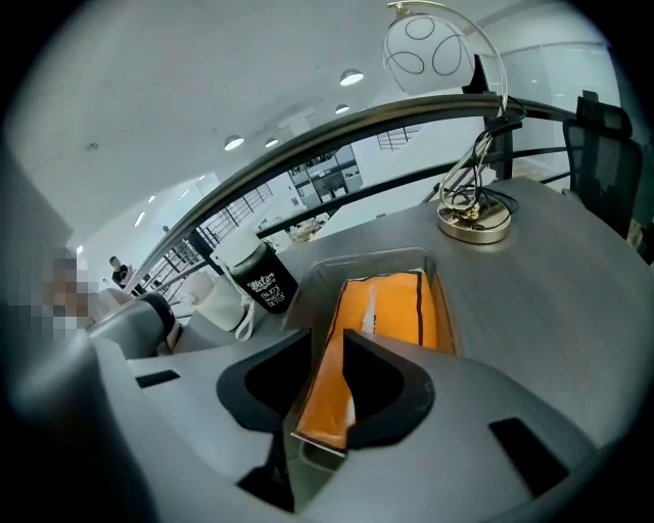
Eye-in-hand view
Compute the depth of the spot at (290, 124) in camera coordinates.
3332 millimetres.
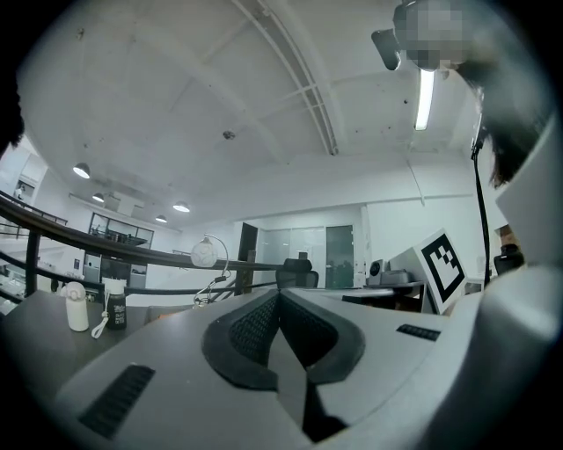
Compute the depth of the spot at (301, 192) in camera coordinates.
2281 millimetres.
